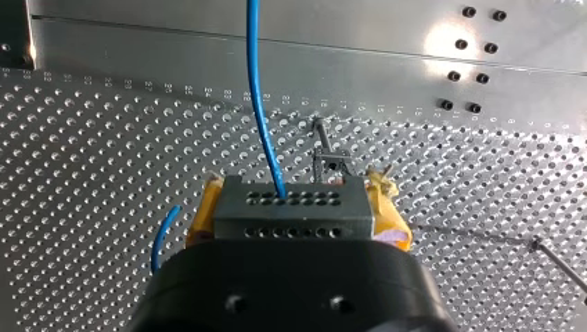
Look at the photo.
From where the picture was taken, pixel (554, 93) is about 43.2 centimetres away.
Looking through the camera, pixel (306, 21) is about 40.1 centimetres away.
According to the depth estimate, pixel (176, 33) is 40.4 centimetres from the camera.
